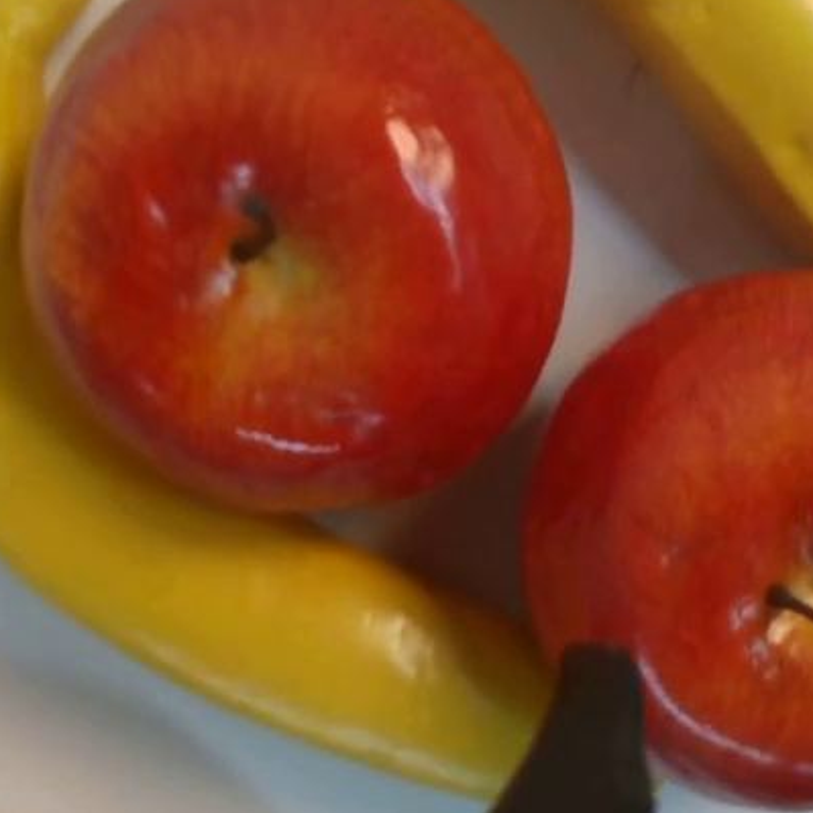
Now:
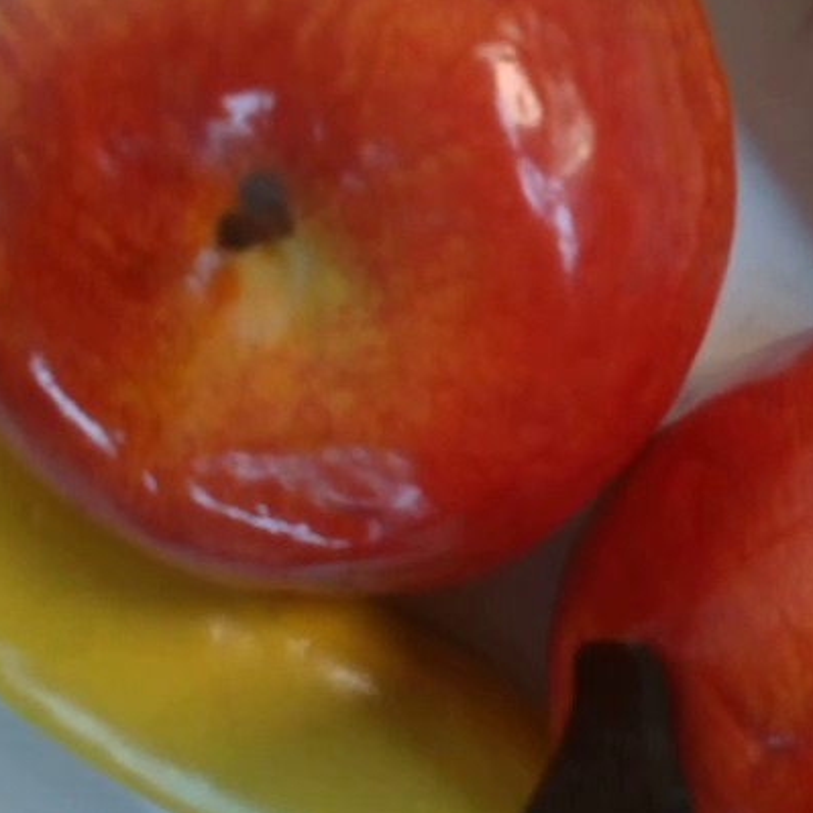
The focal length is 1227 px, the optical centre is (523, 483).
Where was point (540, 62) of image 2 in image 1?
[412, 115]
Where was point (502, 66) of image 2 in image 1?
[388, 120]
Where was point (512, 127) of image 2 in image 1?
[401, 156]
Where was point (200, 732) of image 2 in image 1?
[258, 647]
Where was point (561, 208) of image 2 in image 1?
[439, 202]
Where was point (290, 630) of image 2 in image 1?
[314, 567]
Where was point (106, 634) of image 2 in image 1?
[183, 582]
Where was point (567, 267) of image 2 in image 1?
[449, 246]
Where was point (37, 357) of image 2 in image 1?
[127, 347]
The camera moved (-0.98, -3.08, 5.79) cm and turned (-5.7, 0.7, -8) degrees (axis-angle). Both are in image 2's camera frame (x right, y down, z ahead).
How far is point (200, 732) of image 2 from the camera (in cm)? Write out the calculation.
Match in image 1: (258, 647)
Lens distortion: small
Corrected for the turn = (258, 647) rotated by (5.7, -0.7, 8) degrees = (232, 485)
Parallax in y = 485 − 732 = -247 px
Pixels from centre = 485 − 483 = 2 px
Depth = (focal length × move down − pixels from centre × move ahead) / parallax = (1227 × (-3.08) − 2 × 5.79) / (-247) = (-3779.16 − 11.58) / (-247) = -3790.74 / (-247) = 15.3 cm
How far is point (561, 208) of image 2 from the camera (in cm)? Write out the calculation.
Match in image 1: (439, 202)
Lens distortion: small
Corrected for the turn = (439, 202) rotated by (5.7, -0.7, 8) degrees = (471, 60)
Parallax in y = 60 − 208 = -148 px
Pixels from centre = 60 − 483 = -423 px
Depth = (focal length × move down − pixels from centre × move ahead) / parallax = (1227 × (-3.08) − (-423) × 5.79) / (-148) = (-3779.16 − (-2449.17)) / (-148) = -1329.99 / (-148) = 9.0 cm
